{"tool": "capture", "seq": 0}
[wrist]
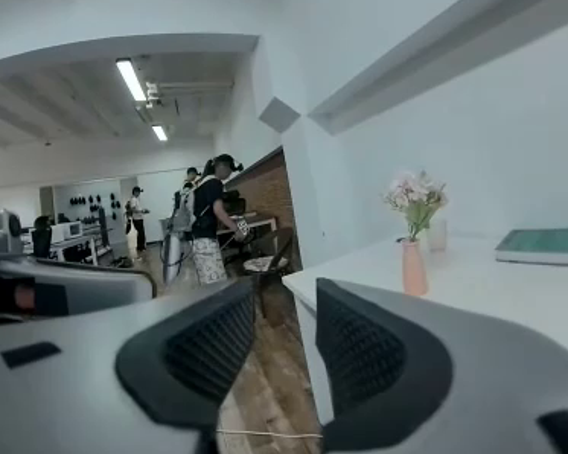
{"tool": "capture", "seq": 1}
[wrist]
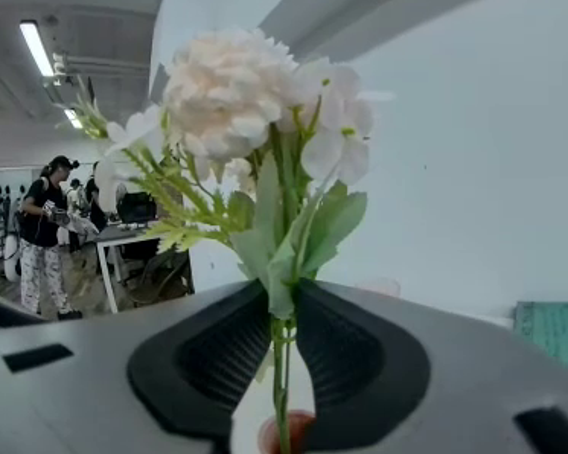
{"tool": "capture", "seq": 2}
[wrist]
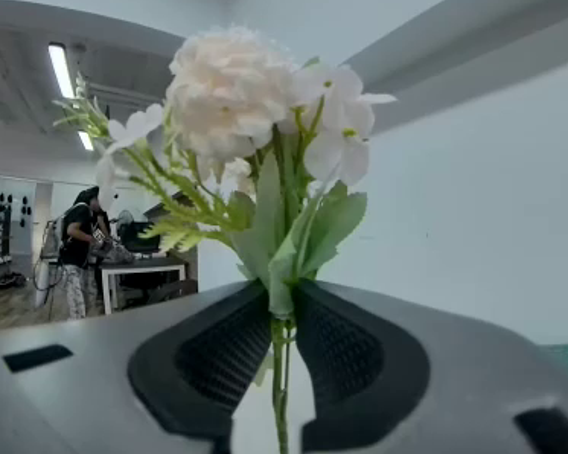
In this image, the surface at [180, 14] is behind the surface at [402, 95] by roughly 0.4 m.
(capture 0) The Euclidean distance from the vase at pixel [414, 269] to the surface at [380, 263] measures 0.3 m.
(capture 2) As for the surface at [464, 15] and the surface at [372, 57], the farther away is the surface at [372, 57].
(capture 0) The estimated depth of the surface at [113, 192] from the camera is 4.9 m.
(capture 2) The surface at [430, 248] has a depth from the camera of 0.5 m.
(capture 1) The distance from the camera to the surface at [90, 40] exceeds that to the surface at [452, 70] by 1.4 m.
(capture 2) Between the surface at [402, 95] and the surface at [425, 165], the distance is 0.2 m.
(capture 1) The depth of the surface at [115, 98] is 3.1 m.
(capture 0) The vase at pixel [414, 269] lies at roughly 0.5 m from the camera.
